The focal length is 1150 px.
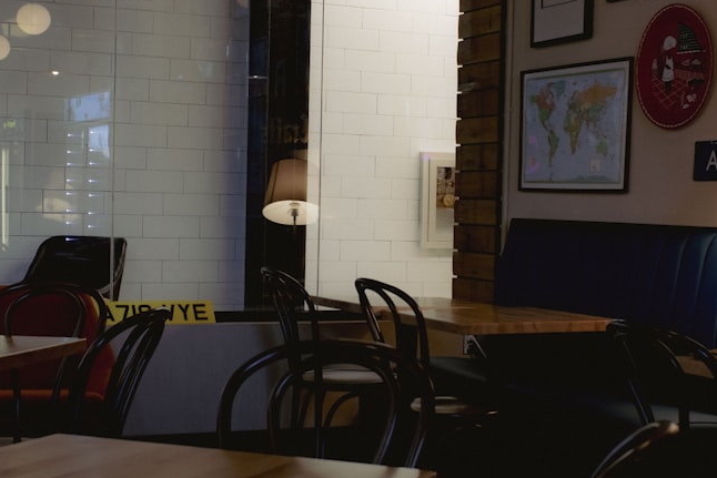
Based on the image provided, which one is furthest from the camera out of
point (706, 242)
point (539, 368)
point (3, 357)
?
point (539, 368)

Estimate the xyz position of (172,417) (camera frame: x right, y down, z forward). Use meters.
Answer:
(-0.90, 0.86, 5.54)

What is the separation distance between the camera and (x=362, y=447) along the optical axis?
5670 millimetres

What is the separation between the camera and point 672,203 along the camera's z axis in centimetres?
472

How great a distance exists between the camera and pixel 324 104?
6.03 metres

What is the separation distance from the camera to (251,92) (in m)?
5.94

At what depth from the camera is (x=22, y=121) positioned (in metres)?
5.51

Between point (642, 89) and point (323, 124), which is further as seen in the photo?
point (323, 124)

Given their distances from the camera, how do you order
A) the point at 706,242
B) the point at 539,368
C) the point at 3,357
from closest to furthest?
the point at 3,357
the point at 706,242
the point at 539,368

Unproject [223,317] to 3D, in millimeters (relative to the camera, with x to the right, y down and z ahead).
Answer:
(-677, 395, 5773)

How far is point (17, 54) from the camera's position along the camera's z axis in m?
5.50

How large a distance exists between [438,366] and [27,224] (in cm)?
208

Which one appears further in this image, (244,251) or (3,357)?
(244,251)

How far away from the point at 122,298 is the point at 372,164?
4.87ft

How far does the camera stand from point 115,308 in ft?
18.1

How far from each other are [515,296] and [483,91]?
116 centimetres

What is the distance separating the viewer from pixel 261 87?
5.95 meters

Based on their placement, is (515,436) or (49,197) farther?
(49,197)

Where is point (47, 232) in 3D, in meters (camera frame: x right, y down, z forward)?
(-1.51, -0.03, 5.56)

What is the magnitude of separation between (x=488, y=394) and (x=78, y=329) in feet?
5.42

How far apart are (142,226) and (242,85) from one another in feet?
2.93

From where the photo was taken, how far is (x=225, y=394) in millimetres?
2228

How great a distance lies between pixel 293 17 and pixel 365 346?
3.96 meters
